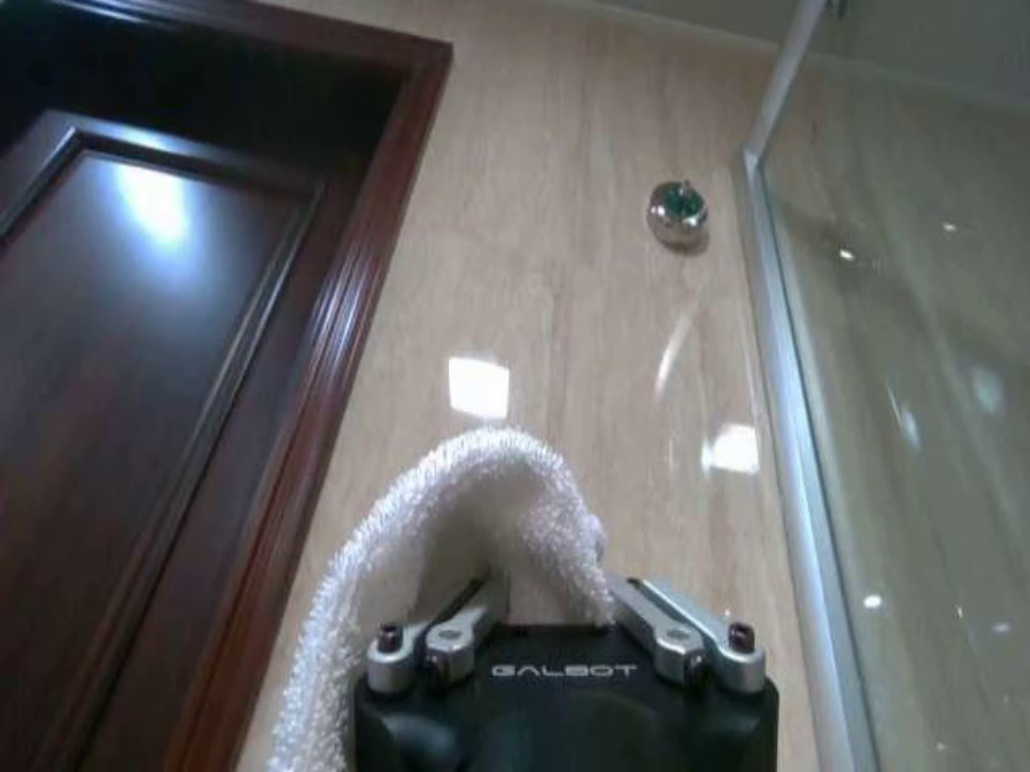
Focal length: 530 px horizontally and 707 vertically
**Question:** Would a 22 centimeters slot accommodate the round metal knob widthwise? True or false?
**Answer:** true

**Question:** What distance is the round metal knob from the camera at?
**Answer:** 82.3 centimeters

